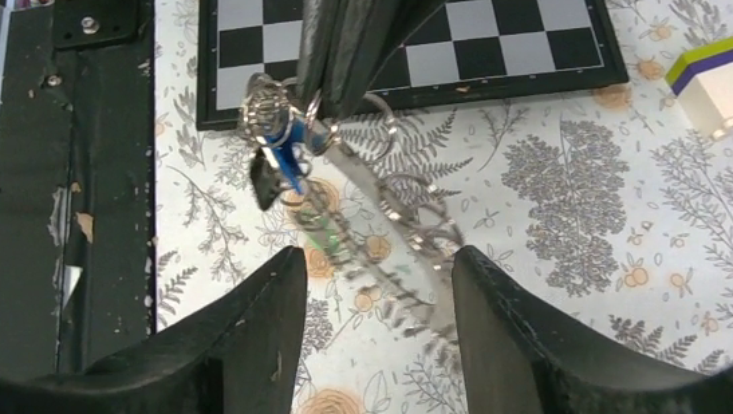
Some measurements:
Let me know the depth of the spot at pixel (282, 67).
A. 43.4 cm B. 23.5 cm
A.
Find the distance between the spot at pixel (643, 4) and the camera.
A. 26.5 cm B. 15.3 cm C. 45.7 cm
C.
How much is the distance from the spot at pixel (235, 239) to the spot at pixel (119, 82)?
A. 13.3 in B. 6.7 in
B.
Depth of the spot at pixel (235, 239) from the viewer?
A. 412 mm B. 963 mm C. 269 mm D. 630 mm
A.
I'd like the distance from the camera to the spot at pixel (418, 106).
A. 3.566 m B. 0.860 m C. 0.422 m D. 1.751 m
C.
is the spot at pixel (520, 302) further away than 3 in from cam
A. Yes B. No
A.
